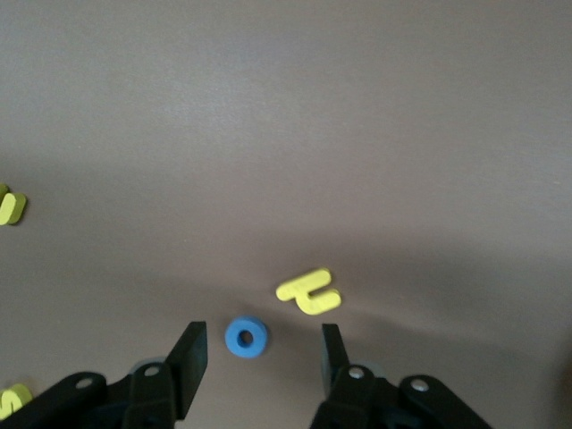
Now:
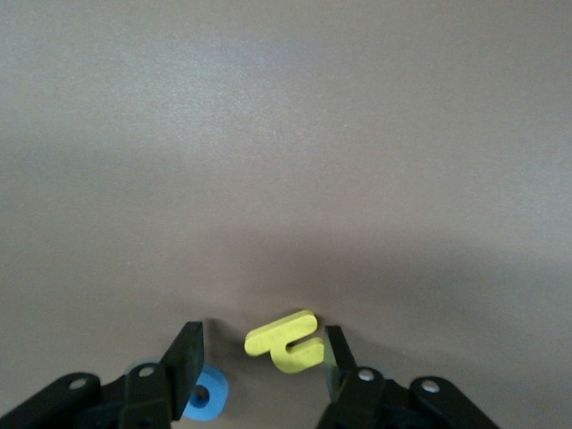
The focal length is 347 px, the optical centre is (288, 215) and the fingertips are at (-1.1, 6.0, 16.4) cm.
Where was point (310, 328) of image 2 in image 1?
[325, 281]
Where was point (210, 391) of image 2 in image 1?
[253, 333]
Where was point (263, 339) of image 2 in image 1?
[289, 288]
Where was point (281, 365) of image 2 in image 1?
[304, 309]
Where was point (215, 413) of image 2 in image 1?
[259, 350]
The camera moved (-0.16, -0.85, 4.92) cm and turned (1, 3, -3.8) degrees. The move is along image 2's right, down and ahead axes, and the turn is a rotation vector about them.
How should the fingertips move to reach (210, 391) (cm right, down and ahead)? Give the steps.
In image 1: (253, 333)
Lens distortion: small
Corrected for the turn = (253, 333) rotated by (-1, -3, 3.8) degrees = (226, 337)
Shift in y = 337 - 391 = -54 px
Pixels from centre = 337 - 215 = 122 px
Depth = (focal length · move down - pixels from centre · move ahead) / shift = (347 · (-0.85) - 122 · 4.92) / (-54) = (-294.95 - 600.24) / (-54) = -895.19 / (-54) = 16.6 cm
Right of the camera = (x - centre x) · depth / focal length = (210 - 288) · 16.6 / 347 = -3.7 cm
Down from the camera = (y - centre y) · depth / focal length = (391 - 215) · 16.6 / 347 = 8.4 cm
From the fingertips = (right, down, depth) - fingertips = (-3.7, 8.4, 16.6) - (-1.1, 6.0, 16.4) = (-2.6, 2.4, 0.2) cm
Between the fingers? no
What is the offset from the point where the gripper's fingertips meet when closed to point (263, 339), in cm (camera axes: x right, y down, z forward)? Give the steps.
In image 1: (289, 288)
Lens distortion: small
Corrected for the turn = (289, 288) rotated by (-1, -3, 3.8) degrees = (266, 294)
Shift in y = 294 - 339 = -45 px
Pixels from centre = 294 - 215 = 79 px
Depth = (focal length · move down - pixels from centre · move ahead) / shift = (347 · (-0.85) - 79 · 4.92) / (-45) = (-294.95 - 388.68) / (-45) = -683.63 / (-45) = 15.2 cm
Right of the camera = (x - centre x) · depth / focal length = (263 - 288) · 15.2 / 347 = -1.1 cm
Down from the camera = (y - centre y) · depth / focal length = (339 - 215) · 15.2 / 347 = 5.4 cm
From the fingertips = (right, down, depth) - fingertips = (-1.1, 5.4, 15.2) - (-1.1, 6.0, 16.4) = (0.0, -0.6, -1.2) cm
Between the fingers? yes
